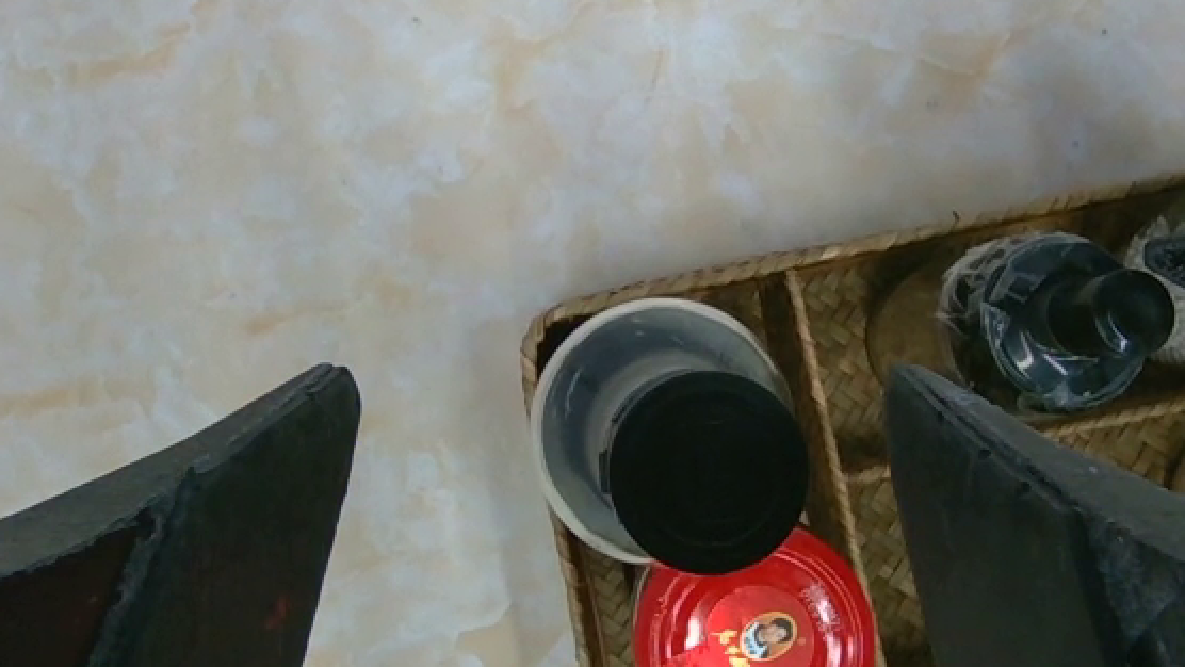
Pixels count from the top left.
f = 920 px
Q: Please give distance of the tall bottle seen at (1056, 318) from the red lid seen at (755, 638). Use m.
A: 0.129 m
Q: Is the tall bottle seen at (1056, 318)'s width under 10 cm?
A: Yes
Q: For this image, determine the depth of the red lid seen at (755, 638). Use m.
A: 0.247 m
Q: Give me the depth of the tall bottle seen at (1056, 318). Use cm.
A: 27.3 cm
